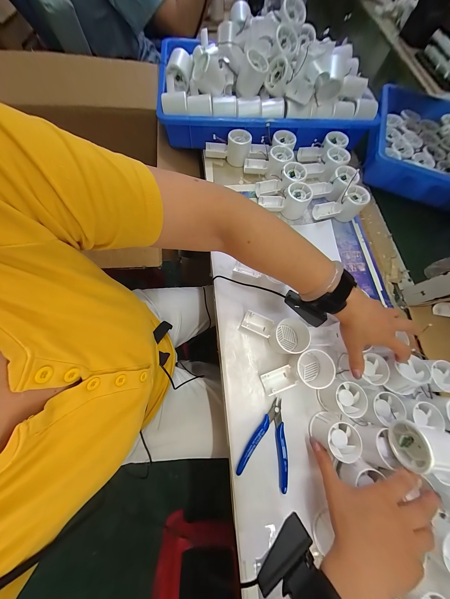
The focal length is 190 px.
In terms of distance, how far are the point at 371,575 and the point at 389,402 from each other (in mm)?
204

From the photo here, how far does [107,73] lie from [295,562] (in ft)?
3.652

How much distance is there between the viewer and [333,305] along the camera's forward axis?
0.850 ft

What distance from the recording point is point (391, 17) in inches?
36.40

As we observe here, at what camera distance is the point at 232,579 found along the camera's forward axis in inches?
23.36

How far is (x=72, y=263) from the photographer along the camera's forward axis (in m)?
0.168

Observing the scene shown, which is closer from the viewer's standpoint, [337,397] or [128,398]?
[128,398]

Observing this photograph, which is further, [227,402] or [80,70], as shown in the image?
[80,70]

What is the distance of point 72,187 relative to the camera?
134 mm

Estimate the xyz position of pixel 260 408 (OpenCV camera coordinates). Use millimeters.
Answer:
(61, 187, 324)

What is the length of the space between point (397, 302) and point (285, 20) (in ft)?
2.309

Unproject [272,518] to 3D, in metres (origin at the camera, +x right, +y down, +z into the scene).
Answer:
(0.071, 0.328, 0.283)

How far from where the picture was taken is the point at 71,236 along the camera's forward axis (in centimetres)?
15.7

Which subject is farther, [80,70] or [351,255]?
[80,70]

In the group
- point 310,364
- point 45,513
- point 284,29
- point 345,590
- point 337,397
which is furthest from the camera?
point 284,29

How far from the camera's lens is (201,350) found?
3.080ft

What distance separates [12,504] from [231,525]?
1030 mm

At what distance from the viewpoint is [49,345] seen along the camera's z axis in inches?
6.10

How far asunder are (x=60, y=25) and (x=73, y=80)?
0.376ft

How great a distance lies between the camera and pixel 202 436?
0.420 m

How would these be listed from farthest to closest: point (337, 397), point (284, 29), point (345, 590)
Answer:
1. point (284, 29)
2. point (337, 397)
3. point (345, 590)

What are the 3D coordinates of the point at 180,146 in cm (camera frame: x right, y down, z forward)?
(-12.2, -42.0, 51.8)

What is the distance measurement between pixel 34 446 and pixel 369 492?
0.362 metres
